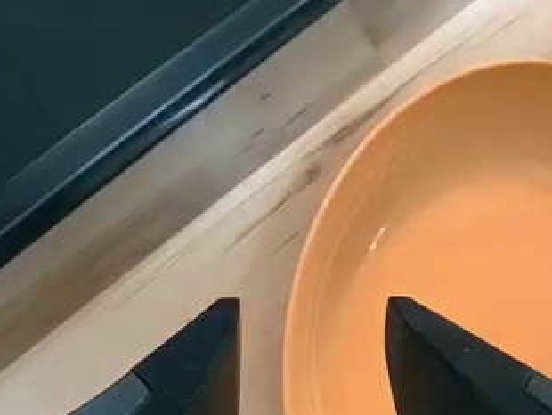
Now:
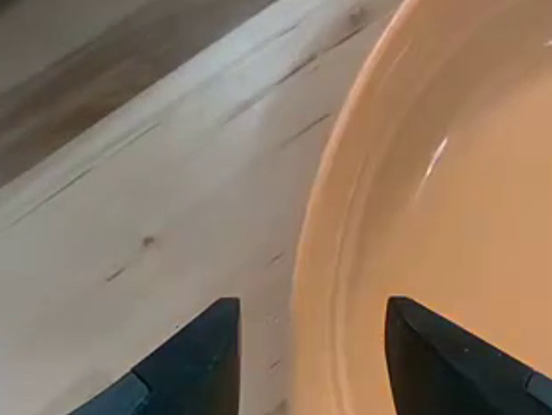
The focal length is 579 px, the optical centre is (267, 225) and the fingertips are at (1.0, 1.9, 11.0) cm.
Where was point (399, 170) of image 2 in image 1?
[355, 248]
